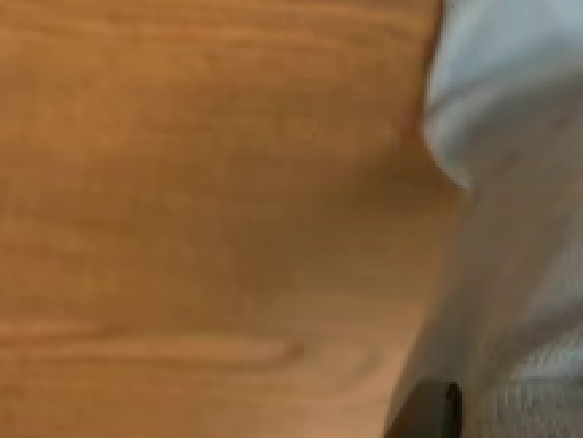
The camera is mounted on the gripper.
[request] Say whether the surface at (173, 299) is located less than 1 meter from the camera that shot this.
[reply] Yes
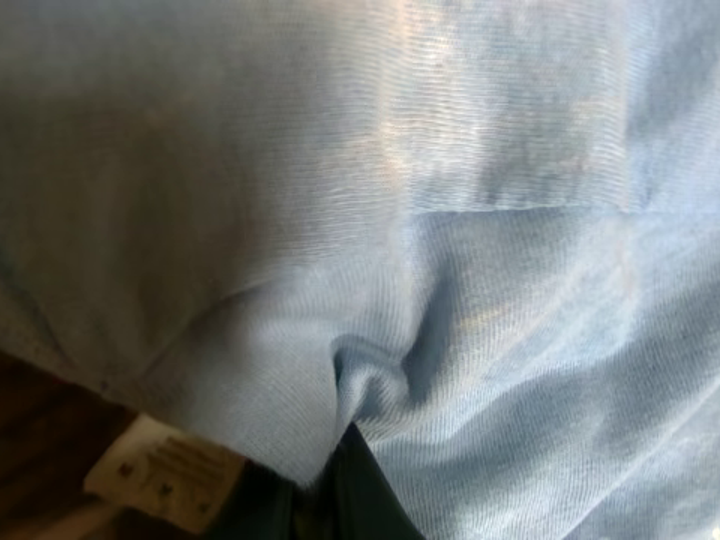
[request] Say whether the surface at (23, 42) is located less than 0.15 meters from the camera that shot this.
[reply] Yes
